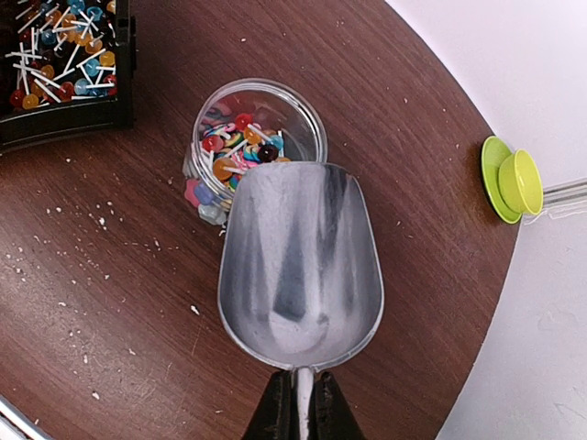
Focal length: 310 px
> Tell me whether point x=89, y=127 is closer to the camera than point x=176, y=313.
Yep
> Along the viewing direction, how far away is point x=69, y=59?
7.4 in
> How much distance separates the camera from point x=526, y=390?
12.7 in
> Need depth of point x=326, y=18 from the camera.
13.9 in
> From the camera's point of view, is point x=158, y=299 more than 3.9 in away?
Yep
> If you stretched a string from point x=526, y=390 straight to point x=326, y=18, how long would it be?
23.6 in
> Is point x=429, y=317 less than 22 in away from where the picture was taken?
Yep
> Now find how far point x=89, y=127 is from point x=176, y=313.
6.2 in
